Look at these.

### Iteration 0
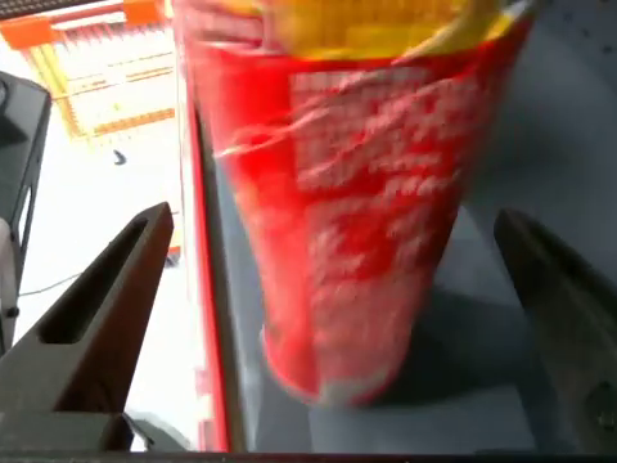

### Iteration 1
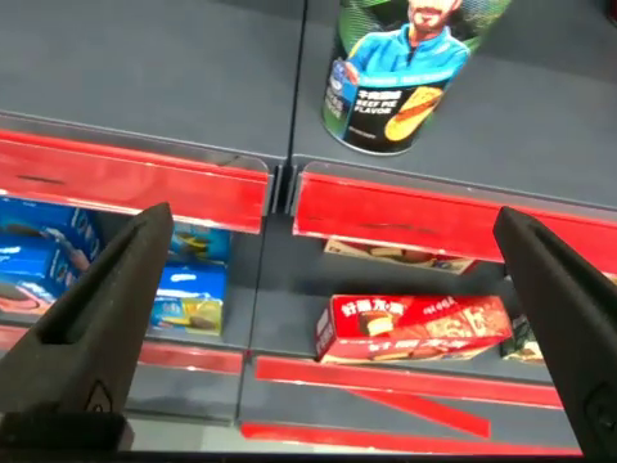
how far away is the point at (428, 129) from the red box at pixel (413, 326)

~12.6 inches.

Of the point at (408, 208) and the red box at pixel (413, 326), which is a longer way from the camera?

The red box at pixel (413, 326).

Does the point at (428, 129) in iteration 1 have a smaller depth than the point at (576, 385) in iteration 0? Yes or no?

No.

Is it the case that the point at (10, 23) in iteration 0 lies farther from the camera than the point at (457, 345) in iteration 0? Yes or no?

Yes.

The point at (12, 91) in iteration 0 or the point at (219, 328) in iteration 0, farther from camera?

The point at (12, 91) in iteration 0.

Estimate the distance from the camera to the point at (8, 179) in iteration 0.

~15.2 inches.

